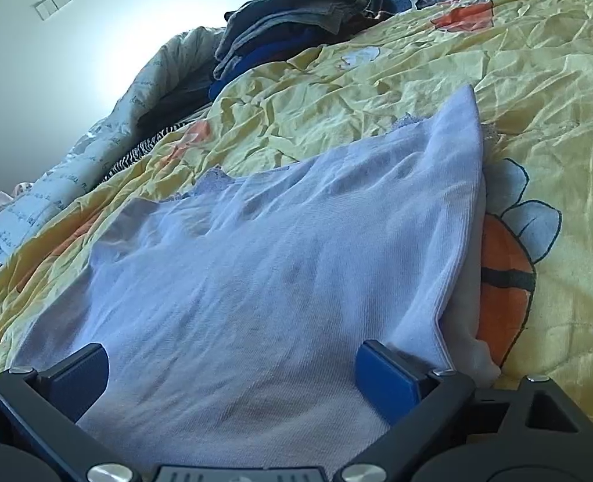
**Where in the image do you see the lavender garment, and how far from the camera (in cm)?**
(280,277), 20.5 cm

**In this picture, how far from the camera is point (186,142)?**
53.9 cm.

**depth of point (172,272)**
26.1 cm.

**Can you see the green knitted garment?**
No.

